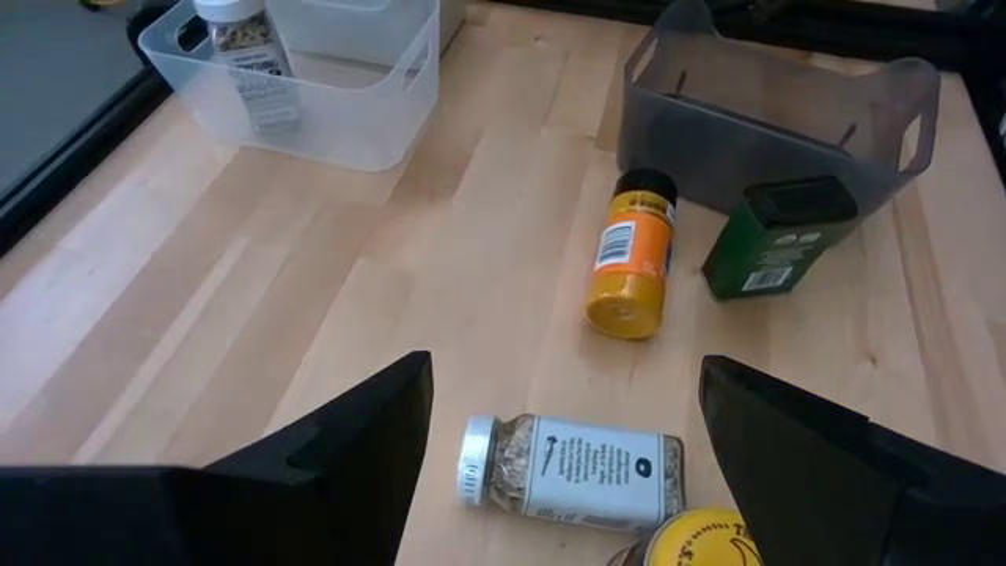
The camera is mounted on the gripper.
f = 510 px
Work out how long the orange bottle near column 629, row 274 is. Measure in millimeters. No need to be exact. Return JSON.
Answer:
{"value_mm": 117}
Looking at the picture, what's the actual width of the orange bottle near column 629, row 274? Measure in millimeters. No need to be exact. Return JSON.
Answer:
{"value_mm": 43}
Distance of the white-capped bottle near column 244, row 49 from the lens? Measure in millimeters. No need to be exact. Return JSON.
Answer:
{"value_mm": 371}
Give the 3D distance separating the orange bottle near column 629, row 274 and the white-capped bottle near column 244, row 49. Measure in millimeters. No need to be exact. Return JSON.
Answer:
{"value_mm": 322}
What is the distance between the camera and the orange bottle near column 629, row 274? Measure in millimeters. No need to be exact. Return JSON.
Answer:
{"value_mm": 304}
